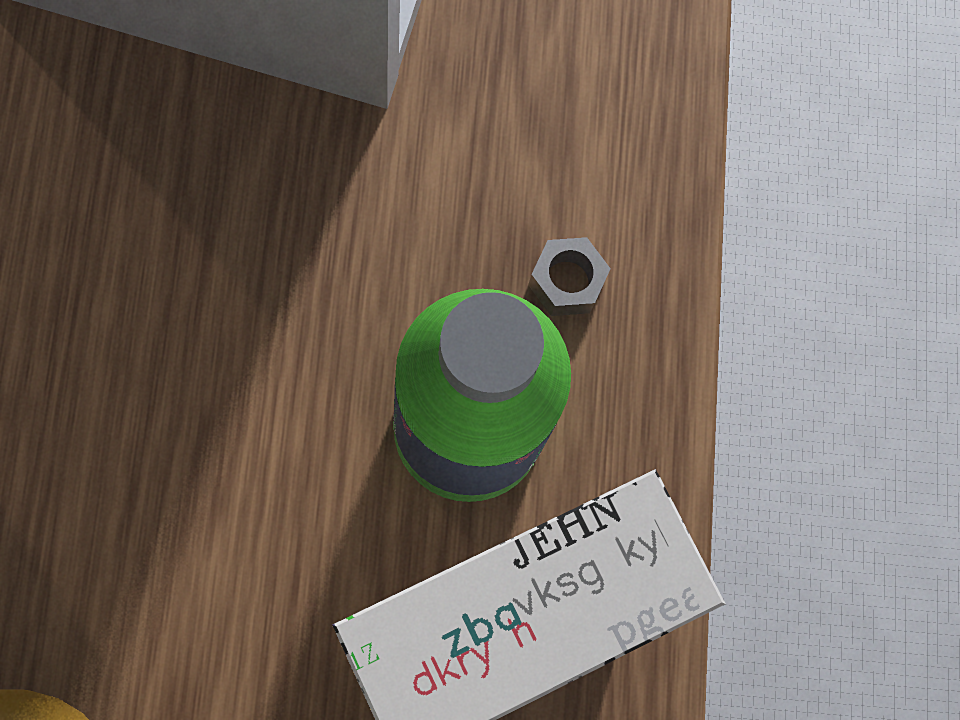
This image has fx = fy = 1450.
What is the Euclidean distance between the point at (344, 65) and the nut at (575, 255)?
The distance from the point at (344, 65) to the nut at (575, 255) is 11.1 cm.
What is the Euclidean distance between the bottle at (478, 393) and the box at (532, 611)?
The distance from the bottle at (478, 393) to the box at (532, 611) is 8.4 cm.
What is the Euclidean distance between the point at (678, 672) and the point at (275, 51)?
The distance from the point at (678, 672) to the point at (275, 51) is 27.1 cm.
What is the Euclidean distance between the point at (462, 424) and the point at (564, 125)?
The distance from the point at (462, 424) to the point at (564, 125) is 17.5 cm.
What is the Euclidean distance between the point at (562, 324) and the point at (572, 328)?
The distance from the point at (562, 324) to the point at (572, 328) is 0.4 cm.
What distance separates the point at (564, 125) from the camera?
The range from the camera to the point at (564, 125) is 56.4 cm.
